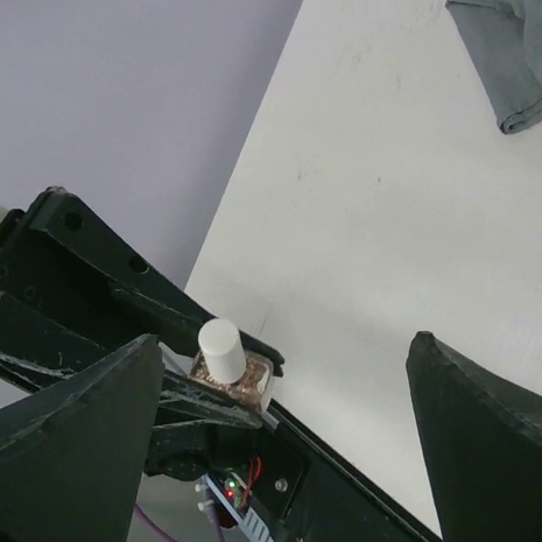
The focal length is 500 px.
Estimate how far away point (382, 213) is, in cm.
53.0
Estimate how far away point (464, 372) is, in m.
0.11
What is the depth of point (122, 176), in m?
0.72
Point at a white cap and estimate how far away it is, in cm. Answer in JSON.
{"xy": [219, 338], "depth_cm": 20.2}
